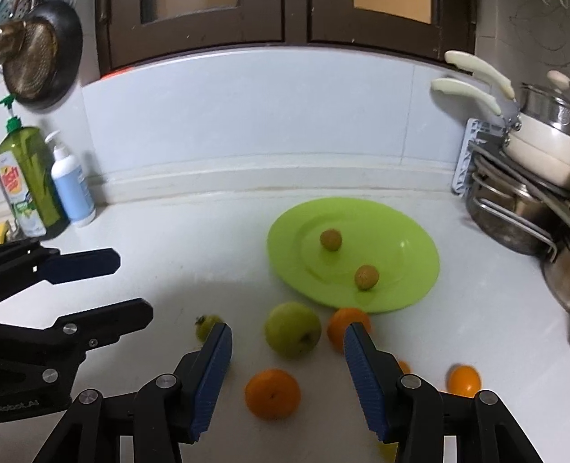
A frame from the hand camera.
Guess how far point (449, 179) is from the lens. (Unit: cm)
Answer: 49.2 centimeters
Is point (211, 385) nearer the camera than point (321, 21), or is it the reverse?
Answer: point (211, 385)
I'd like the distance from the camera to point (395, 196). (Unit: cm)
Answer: 48.1 centimeters
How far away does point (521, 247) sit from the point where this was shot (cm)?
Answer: 33.7 centimeters
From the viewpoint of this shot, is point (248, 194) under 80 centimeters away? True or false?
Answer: true
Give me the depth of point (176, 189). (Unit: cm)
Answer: 48.1 centimeters
